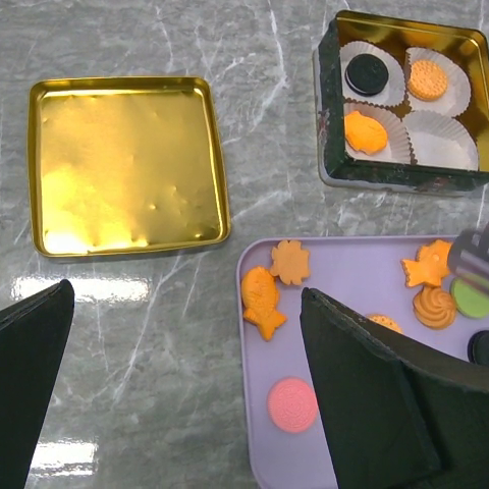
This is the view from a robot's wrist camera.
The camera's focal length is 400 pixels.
**If I poke the thin plate near (x=126, y=173) on its right side, will it slide toward the centre of the photo?**
no

**Scanning the photo from top to bottom, which of the pink cookie near (x=291, y=397) or the orange cookie near (x=428, y=80) would you reach last?**
the pink cookie

**To correct an aim that landed on the black cookie near (x=367, y=71) when the pink cookie near (x=291, y=397) was the target, which way in the image should it move, left or right?**
left

**If the image were flipped so that up becomes down, which side of the orange cookie near (x=428, y=80) would the pink cookie near (x=291, y=397) be on, left or right?**
left

**Would the pink cookie near (x=291, y=397) have a smaller row number than the black cookie near (x=367, y=71) in an image array where row 0 is the top?**
no

